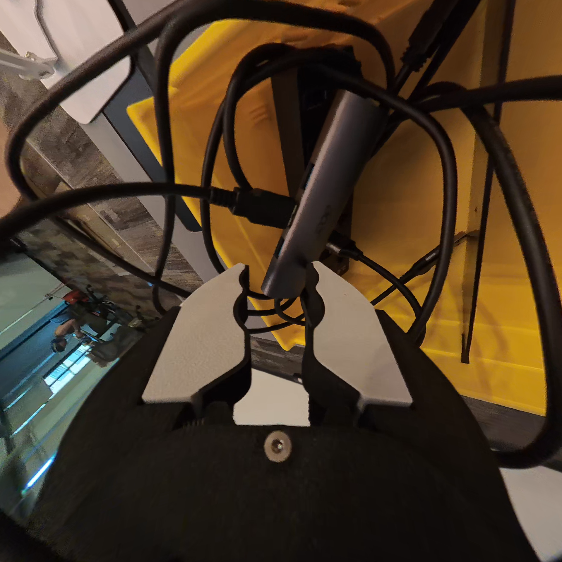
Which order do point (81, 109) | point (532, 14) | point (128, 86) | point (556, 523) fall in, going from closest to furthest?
point (532, 14) < point (128, 86) < point (81, 109) < point (556, 523)

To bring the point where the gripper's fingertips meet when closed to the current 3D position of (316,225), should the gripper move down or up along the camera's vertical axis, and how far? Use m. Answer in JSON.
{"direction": "up", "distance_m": 0.023}

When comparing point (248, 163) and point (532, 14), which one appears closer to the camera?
point (532, 14)

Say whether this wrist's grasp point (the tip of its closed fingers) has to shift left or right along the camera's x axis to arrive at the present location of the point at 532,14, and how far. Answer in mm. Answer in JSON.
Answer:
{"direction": "right", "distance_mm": 113}

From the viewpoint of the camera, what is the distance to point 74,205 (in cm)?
7.7

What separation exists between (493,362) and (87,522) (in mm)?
209

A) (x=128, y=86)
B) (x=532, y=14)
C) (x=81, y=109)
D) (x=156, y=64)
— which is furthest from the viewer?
(x=81, y=109)

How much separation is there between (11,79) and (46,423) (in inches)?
220.42

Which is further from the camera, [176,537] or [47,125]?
[47,125]

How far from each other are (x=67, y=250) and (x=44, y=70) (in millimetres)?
4481

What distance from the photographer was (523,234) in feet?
0.221

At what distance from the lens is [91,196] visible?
0.082 metres

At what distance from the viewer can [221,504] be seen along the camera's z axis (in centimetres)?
4.2

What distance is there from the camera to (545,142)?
0.129m

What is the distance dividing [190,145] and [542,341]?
0.573 feet

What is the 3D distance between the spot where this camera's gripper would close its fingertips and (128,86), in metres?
0.245

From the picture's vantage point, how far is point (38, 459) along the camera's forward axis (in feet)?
12.542

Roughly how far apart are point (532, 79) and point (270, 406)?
3129mm

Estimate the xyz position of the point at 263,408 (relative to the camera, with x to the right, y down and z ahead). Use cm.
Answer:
(-20.7, 151.6, 279.7)

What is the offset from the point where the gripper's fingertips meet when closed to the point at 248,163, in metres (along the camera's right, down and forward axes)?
(-0.022, -0.078, 0.030)

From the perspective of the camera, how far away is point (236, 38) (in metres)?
0.081

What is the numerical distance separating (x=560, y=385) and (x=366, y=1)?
0.150 meters

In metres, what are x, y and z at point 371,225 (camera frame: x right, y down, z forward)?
(0.081, -0.050, 0.210)

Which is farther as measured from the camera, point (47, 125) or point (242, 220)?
point (47, 125)

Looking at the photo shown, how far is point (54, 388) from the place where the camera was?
15.611ft

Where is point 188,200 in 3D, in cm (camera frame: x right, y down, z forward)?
(-5.6, -4.8, 14.3)

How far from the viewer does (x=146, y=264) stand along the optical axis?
8.170 ft
